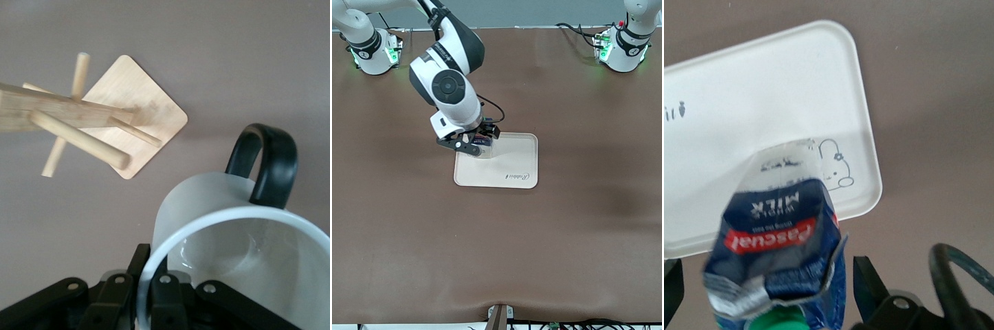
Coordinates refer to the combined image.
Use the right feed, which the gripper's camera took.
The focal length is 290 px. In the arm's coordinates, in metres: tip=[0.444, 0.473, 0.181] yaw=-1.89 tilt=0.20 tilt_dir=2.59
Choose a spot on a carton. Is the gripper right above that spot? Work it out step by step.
Carton: pixel (779, 230)
Where the gripper would land: (768, 261)
Error right in the picture ≈ 0.005 m
Error up in the picture ≈ 0.008 m
Picture right, in the arm's axes = (cos(yaw), sin(yaw)) = (cos(-1.89), sin(-1.89)) = (-0.314, -0.949)
Picture up, in the arm's axes = (-sin(yaw), cos(yaw)) = (0.949, -0.314)
Move = error right × picture right + error up × picture up = 0.005 × (-0.314, -0.949) + 0.008 × (0.949, -0.314) = (0.006, -0.007) m
Goal = tip + move = (0.444, 0.473) + (0.006, -0.007) = (0.450, 0.466) m
Distance to move = √(0.006² + (-0.007)²) = 0.009 m
Lined up (within 0.02 m)? 0.009 < 0.02, so yes
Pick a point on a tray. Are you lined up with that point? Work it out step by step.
Tray: pixel (697, 170)
Where the gripper would land: (768, 261)
Error right in the picture ≈ -0.100 m
Error up in the picture ≈ -0.010 m, ignoring height (the point only appears above the landing spot because of the viewpoint)
Picture right, in the arm's axes = (cos(yaw), sin(yaw)) = (cos(-1.89), sin(-1.89)) = (-0.314, -0.949)
Picture up, in the arm's axes = (-sin(yaw), cos(yaw)) = (0.949, -0.314)
Move = error right × picture right + error up × picture up = -0.100 × (-0.314, -0.949) + (-0.010) × (0.949, -0.314) = (0.022, 0.098) m
Goal = tip + move = (0.444, 0.473) + (0.022, 0.098) = (0.466, 0.571) m
Distance to move = √(0.022² + 0.098²) = 0.100 m
Lined up (within 0.02 m)? 0.100 ≥ 0.02, so no
